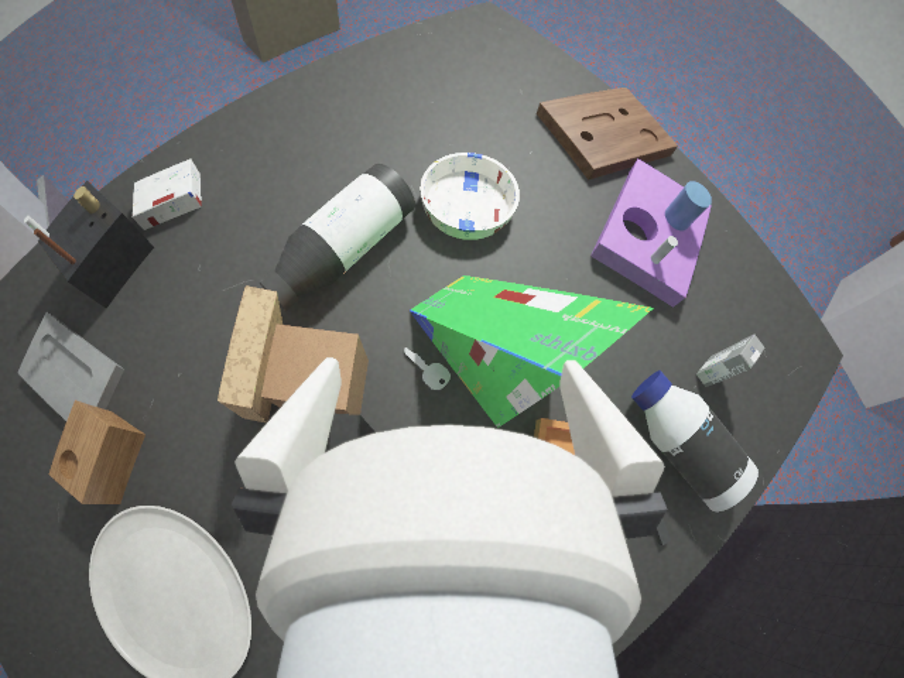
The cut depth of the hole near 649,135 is 0.4 cm.
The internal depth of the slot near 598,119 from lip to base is 0.4 cm.
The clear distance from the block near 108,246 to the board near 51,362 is 3.6 cm.
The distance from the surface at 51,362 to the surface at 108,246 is 12.8 cm.
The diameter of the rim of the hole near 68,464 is 2.2 cm.
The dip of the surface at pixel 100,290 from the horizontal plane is 90°.
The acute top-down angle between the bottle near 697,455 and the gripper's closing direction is 48°.
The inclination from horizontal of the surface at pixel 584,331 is 55°.
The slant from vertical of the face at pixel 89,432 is 90°.
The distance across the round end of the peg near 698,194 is 2.7 cm.
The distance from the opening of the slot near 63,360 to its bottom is 0.6 cm.
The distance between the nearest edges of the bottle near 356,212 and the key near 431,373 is 7.3 cm.
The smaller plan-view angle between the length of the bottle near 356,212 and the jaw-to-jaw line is 50°.
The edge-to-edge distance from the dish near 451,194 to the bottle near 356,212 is 0.8 cm.
